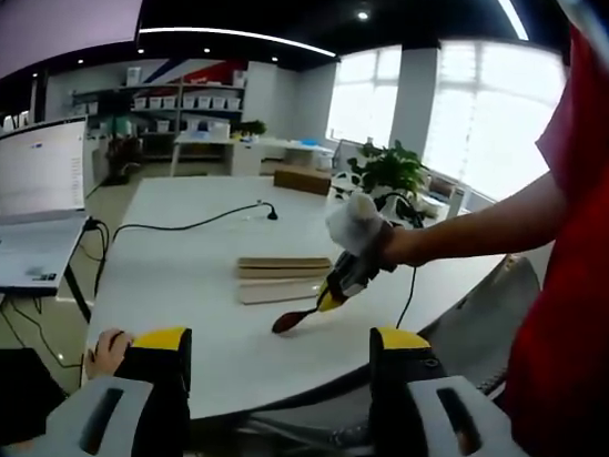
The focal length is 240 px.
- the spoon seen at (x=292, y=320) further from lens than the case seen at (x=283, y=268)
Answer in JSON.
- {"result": false}
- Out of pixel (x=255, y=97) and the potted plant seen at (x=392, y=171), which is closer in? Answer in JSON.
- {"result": "potted plant seen at (x=392, y=171)"}
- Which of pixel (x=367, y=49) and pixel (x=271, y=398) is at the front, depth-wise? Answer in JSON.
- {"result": "pixel (x=271, y=398)"}
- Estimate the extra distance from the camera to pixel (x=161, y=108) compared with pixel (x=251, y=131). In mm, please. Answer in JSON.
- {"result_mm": 739}
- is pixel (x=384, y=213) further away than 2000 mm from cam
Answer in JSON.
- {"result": false}
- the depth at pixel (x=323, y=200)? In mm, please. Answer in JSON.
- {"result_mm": 1152}
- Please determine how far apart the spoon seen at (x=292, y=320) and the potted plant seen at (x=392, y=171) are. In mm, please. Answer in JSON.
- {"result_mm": 991}
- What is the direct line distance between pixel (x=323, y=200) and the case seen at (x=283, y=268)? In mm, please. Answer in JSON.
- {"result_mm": 651}
